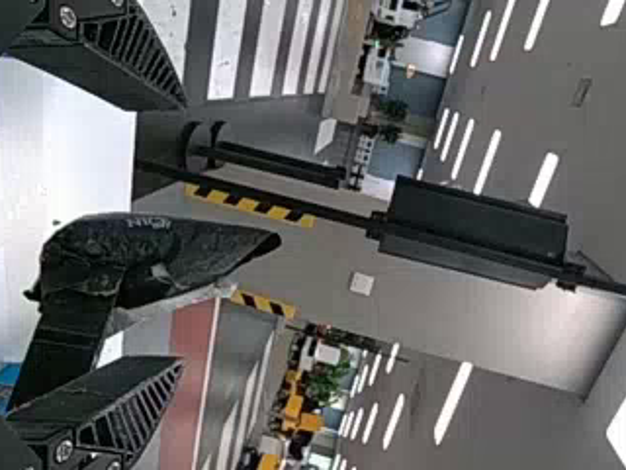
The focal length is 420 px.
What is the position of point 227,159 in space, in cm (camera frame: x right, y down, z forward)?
(-48.4, -43.5, 246.9)

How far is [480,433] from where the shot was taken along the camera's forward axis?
3921 mm

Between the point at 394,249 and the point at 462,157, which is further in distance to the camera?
the point at 462,157

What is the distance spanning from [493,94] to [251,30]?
5.630 m

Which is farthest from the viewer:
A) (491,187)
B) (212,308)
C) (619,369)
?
(491,187)

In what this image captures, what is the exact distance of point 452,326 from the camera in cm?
250.0

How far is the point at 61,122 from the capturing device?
0.455 meters

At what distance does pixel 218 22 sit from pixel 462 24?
1055.6cm

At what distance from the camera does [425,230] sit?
1.621 metres

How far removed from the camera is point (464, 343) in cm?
252.0

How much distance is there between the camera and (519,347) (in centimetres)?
246.7

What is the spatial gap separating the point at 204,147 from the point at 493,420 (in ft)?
10.972

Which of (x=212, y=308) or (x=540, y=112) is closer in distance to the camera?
(x=212, y=308)

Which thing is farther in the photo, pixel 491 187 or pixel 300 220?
pixel 491 187

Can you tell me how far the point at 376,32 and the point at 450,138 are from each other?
2.788 meters

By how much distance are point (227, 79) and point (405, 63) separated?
32.359 feet

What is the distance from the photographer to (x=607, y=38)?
11.329 ft

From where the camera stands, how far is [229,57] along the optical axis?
2610 mm

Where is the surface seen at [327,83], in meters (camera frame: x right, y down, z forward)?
(0.228, -2.268, 6.295)

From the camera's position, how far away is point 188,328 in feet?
9.552

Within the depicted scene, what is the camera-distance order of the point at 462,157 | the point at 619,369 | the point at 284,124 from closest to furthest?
the point at 619,369 < the point at 284,124 < the point at 462,157

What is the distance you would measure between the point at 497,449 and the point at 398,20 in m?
8.000

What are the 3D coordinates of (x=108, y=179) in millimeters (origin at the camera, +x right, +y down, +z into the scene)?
(-260, -72, 557)
